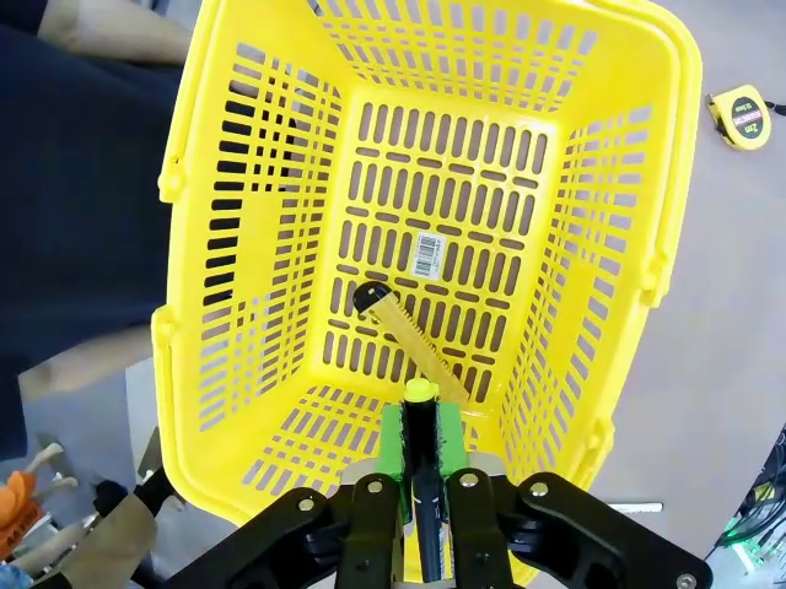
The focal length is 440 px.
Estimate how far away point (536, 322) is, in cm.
34.6
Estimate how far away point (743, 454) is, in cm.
38.5
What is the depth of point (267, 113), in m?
0.280
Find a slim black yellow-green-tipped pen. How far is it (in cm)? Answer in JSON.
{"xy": [420, 393], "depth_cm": 14.3}
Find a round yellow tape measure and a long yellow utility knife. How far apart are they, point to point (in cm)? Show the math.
Round yellow tape measure: at (739, 117), depth ≈ 29.4 cm
Long yellow utility knife: at (412, 350), depth ≈ 40.0 cm
Gap across the image ≈ 37.2 cm
Depth gap = 40.0 - 29.4 = 10.6 cm
Straight-line distance = √(gap across the image² + depth gap²) = √(37.2² + 10.6²) = 38.7 cm
